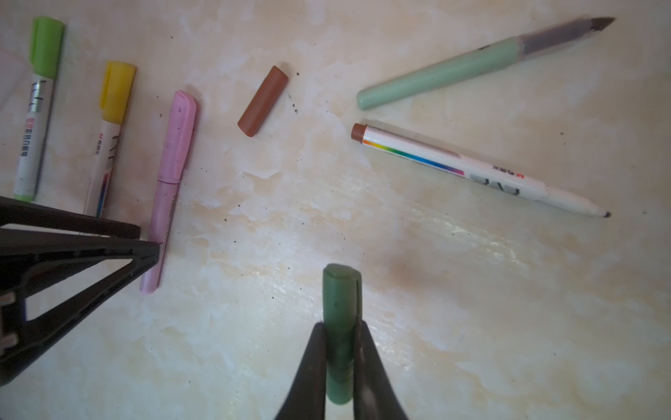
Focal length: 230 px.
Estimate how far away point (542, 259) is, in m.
0.12
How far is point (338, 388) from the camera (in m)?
0.09
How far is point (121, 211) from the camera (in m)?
0.18
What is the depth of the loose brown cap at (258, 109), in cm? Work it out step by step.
True size ≈ 4.2 cm
Edge pixels: (244, 133), (282, 71)
Size in the image = √((282 − 244)² + (133 − 71)²) = 73 px
Distance from the camera = focal length × true size ÷ size in the image = 230 × 4.2 ÷ 73 = 13.2 cm
